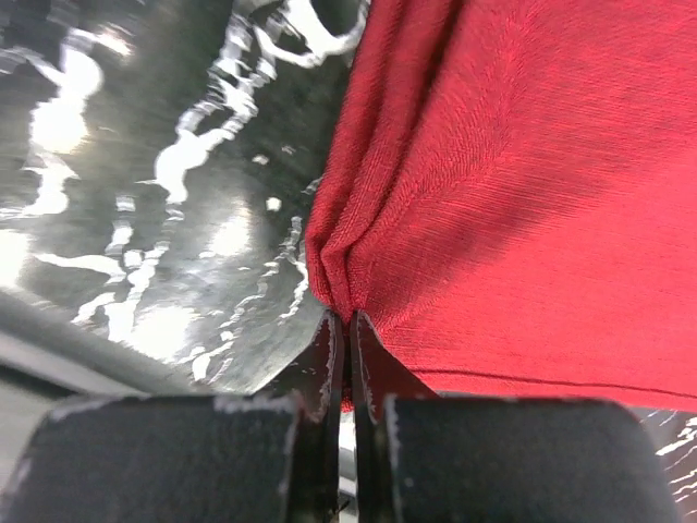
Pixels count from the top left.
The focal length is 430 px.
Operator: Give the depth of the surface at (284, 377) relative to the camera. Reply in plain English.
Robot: Looking through the camera, the surface at (284, 377) is about 8.8 centimetres away.
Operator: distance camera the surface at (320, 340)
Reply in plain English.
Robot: The estimated depth of the surface at (320, 340) from the camera is 11.3 centimetres.
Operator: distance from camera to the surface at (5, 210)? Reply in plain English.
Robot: Measured from the camera, the surface at (5, 210) is 12.9 centimetres away.
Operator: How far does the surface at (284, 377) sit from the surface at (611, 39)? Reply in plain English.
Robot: Measured point to point, the surface at (611, 39) and the surface at (284, 377) are 13.2 centimetres apart.
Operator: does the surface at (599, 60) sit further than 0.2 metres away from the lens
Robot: No.
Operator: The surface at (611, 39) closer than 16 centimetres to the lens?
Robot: Yes.
